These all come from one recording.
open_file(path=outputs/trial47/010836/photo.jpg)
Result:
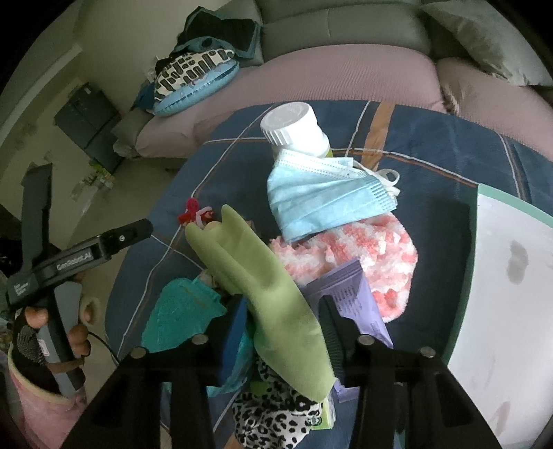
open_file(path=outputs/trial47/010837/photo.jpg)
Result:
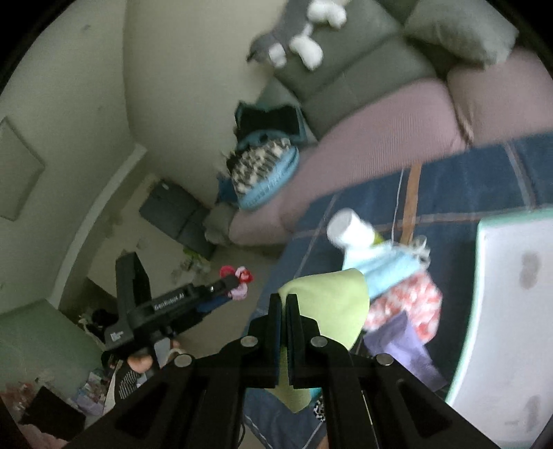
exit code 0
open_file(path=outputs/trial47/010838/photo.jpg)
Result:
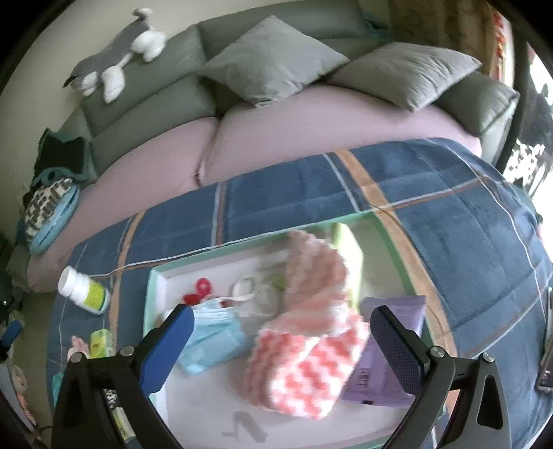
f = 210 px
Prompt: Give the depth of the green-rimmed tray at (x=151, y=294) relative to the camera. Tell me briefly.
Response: Depth: 23 cm.

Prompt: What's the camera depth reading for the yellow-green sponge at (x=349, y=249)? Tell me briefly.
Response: 19 cm from the camera.

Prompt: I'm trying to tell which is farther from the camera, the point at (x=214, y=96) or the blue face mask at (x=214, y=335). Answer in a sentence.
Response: The point at (x=214, y=96) is the farther one.

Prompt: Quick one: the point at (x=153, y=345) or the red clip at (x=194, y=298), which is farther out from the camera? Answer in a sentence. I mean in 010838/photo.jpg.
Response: The red clip at (x=194, y=298) is the farther one.

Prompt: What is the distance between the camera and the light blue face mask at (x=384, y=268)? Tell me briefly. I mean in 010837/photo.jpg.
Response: About 23 cm from the camera.

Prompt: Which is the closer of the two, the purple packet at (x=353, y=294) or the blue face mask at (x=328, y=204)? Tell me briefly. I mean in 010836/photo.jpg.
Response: The purple packet.

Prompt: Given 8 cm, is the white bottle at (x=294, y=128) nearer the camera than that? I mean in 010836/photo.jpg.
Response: no

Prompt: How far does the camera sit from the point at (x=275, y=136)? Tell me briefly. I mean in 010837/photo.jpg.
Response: About 103 cm.

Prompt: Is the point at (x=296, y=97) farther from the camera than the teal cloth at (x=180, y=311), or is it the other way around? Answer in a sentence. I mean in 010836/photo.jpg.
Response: The point at (x=296, y=97) is further.

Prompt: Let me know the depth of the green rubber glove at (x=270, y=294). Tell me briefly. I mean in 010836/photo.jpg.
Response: Maybe 12 cm.

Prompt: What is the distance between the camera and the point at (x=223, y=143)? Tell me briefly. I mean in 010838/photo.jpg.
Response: Around 47 cm.

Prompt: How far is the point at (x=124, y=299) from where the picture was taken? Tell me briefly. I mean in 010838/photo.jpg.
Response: Roughly 27 cm from the viewpoint.

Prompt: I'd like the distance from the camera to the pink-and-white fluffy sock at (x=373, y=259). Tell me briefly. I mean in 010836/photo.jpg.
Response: Looks like 13 cm.

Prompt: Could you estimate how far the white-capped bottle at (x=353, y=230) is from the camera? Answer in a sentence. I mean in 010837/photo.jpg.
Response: It's about 27 cm away.

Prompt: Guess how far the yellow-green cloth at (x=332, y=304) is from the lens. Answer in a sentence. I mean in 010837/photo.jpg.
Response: I'd estimate 13 cm.

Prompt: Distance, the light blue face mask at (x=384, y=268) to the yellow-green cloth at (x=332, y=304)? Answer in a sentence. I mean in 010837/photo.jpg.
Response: It comes to 13 cm.

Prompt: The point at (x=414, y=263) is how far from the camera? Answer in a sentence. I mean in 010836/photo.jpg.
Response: It's about 13 cm away.

